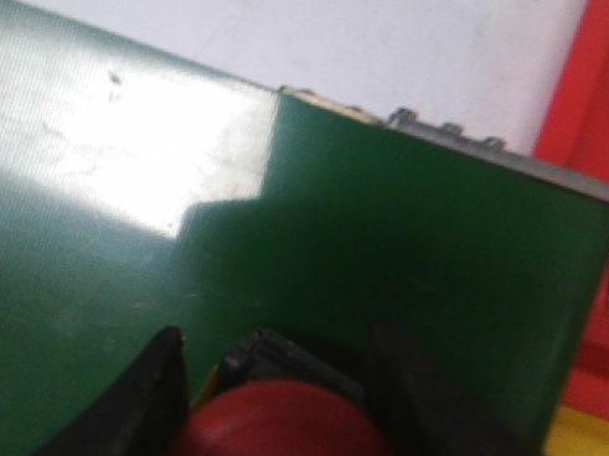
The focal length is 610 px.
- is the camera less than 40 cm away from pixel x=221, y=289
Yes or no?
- Yes.
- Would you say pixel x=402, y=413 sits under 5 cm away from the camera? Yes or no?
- No.
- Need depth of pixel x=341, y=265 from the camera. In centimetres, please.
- Estimated at 17.7 cm.
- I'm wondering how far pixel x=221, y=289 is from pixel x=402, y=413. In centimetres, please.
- Looks like 9.1 cm.
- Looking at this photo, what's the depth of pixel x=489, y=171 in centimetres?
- I'd say 18.0 cm.
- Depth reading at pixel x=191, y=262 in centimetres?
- That's 17.4 cm.
